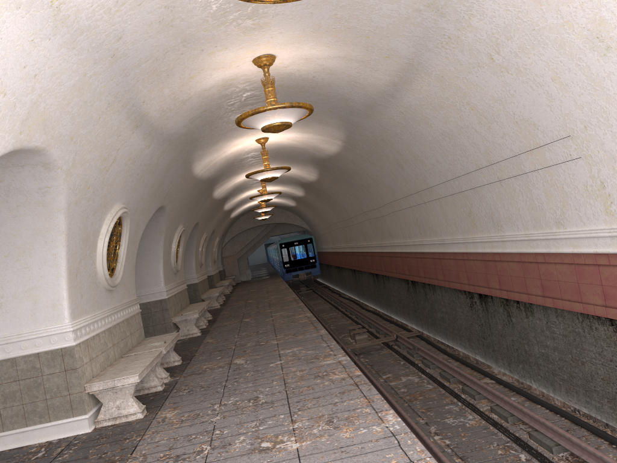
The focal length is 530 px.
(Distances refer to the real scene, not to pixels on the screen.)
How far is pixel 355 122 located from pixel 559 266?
15.0ft

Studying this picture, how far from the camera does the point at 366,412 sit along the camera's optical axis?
4865mm

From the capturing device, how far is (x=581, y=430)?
600cm

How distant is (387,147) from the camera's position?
985 centimetres

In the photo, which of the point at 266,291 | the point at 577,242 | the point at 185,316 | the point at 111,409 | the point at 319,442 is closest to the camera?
the point at 319,442

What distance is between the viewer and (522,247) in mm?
6954

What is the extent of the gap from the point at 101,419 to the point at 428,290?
7.57 metres

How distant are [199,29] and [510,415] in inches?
226

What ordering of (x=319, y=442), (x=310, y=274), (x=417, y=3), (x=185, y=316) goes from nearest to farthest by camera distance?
(x=319, y=442)
(x=417, y=3)
(x=185, y=316)
(x=310, y=274)

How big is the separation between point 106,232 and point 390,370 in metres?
6.07

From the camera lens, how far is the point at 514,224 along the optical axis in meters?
7.05

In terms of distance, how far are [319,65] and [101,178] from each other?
125 inches

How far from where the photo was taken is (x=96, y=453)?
16.9ft

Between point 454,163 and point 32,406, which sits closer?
point 32,406

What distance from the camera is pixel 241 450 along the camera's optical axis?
14.8 ft

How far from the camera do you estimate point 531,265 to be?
683cm

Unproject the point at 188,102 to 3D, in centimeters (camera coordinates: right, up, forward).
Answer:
(-161, 174, 717)

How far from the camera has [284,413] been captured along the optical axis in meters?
5.30

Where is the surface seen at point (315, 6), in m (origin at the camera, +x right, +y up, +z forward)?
(0.07, 2.30, 5.47)

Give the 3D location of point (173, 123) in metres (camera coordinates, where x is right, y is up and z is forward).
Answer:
(-1.91, 1.52, 7.54)

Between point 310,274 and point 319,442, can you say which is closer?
point 319,442

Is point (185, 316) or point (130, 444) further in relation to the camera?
point (185, 316)

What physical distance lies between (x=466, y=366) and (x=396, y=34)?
5.97 meters
